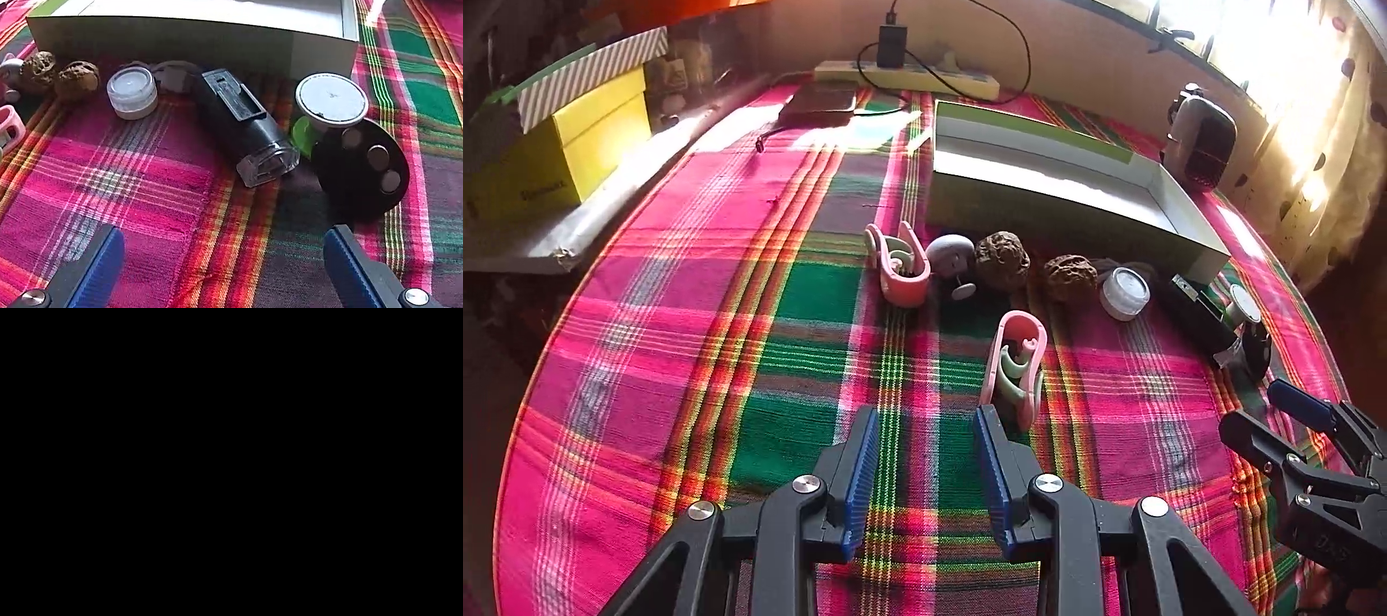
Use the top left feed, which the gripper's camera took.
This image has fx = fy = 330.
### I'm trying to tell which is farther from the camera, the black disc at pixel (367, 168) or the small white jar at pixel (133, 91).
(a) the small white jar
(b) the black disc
a

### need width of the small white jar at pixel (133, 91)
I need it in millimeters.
27 millimeters

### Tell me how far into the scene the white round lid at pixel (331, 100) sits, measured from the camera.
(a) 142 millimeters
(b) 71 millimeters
a

